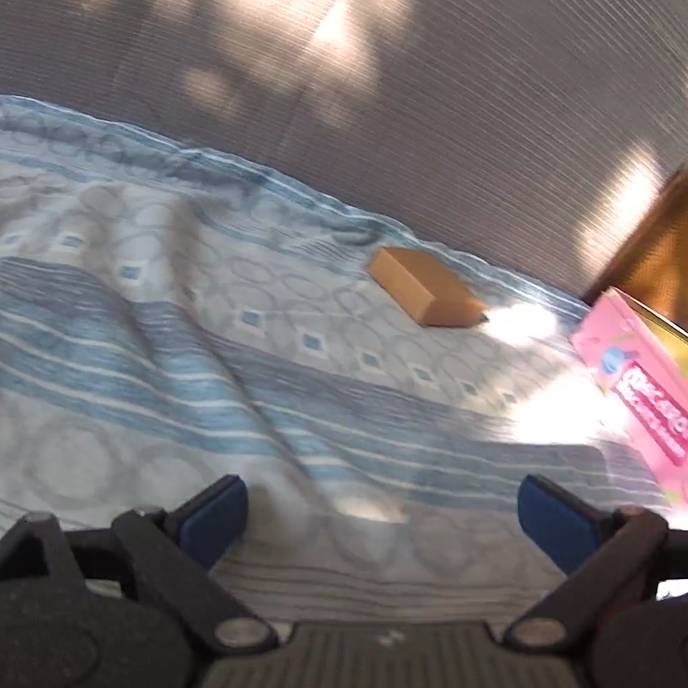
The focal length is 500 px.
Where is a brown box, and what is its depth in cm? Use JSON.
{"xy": [426, 293], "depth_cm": 33.0}
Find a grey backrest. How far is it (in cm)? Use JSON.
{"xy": [379, 70], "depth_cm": 32.4}
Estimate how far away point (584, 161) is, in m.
0.409
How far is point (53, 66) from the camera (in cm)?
25.1
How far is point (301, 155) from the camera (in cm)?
35.7
